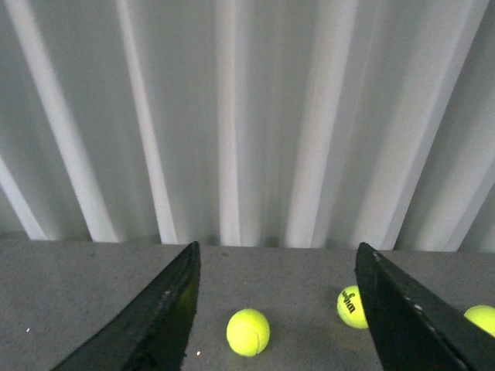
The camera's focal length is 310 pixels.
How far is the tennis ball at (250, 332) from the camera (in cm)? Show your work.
Actual size: about 6.4 cm
Edges: (227, 332), (269, 332)
Apparent size = 269 - 227 = 42 px
Depth = focal length * actual size / apparent size = 310 * 6.4 / 42 = 47.2 cm
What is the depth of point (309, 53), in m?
0.487
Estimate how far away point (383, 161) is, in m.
0.579
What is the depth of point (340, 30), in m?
0.445
